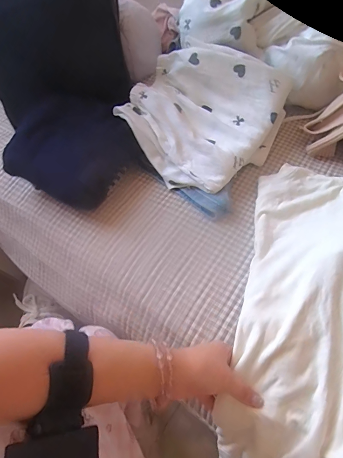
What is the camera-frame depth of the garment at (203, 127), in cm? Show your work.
Edges: (273, 67), (168, 188)
Physical size across the line of sight ≈ 29.3 cm
Size in pixels = √((273 − 168)² + (188 − 67)²) = 160 px
Focal length ≈ 330 px
Distance = focal length × physical size ÷ size in pixels = 330 × 29.3 ÷ 160 = 60.4 cm
